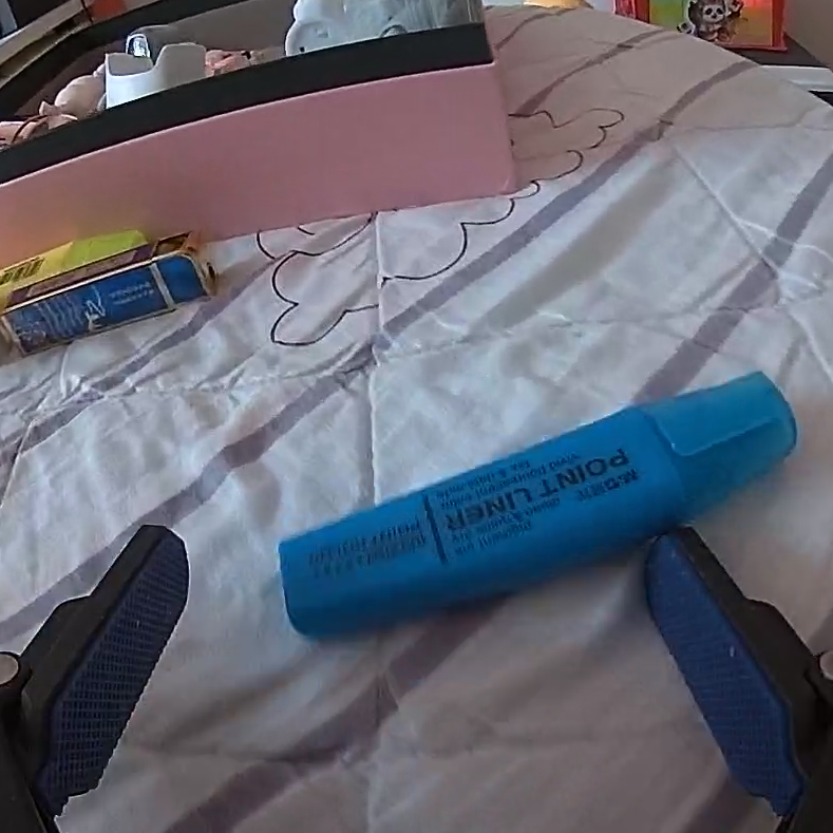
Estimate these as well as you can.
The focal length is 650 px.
the blue highlighter width, estimated (m):
0.02
camera-to-red box near [726, 5] distance (m):
0.99
